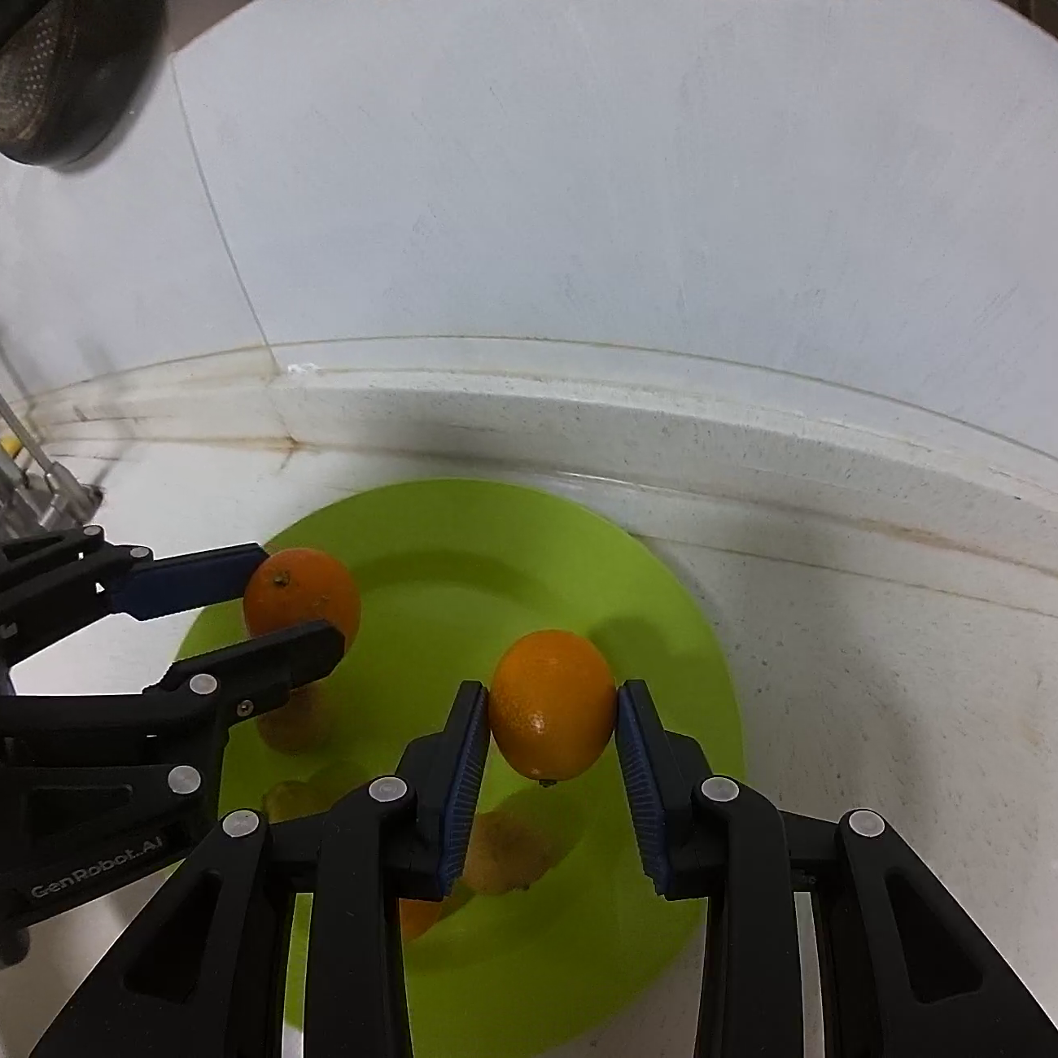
Roughly how far is the green plate at column 461, row 567 from the small orange fruit at column 551, row 688 in the actual scene? Reply in plain English. -> It comes to 0.093 m.
I'm wondering whether the small orange fruit at column 551, row 688 is less wide than 0.05 m. Write 1 for yes and 0 for no. -> 1
Range to the small orange fruit at column 551, row 688? Reply in plain English. -> About 0.106 m from the camera.
distance from camera to the green plate at column 461, row 567? Reply in plain English. -> The camera is 0.189 m from the green plate at column 461, row 567.
